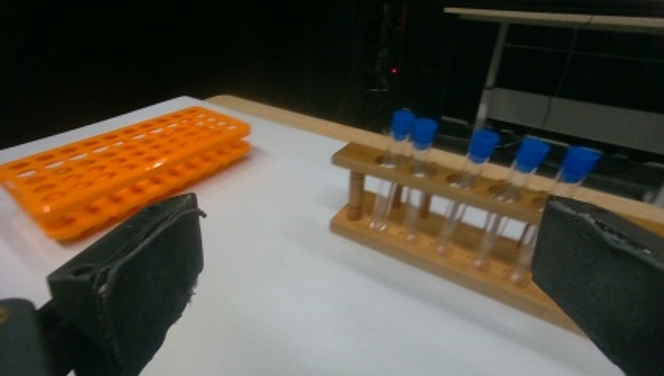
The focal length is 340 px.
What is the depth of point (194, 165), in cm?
40.8
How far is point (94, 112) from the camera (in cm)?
115.1
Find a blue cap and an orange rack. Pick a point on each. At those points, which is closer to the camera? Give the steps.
Blue cap: at (581, 157), depth: about 21.2 cm
Orange rack: at (82, 184), depth: about 32.1 cm
Comparison: 21.2 < 32.1
Closer: blue cap
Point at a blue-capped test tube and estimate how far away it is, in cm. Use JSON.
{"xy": [401, 116], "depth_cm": 26.4}
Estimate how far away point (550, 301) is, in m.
0.253
